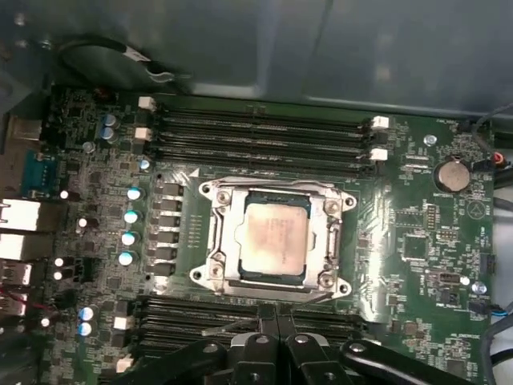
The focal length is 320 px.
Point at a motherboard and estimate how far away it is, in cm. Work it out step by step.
Position in the image: (200, 210)
Opposite edges: (22, 236), (490, 236)
Apparent span = 490 - 22 = 468 px
Physical span ≈ 28.9 cm
Depth = focal length * physical span / apparent span = 320 * 28.9 / 468 = 19.8 cm
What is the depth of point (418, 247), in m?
0.206
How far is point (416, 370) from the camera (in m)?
0.097
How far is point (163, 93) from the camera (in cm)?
21.5
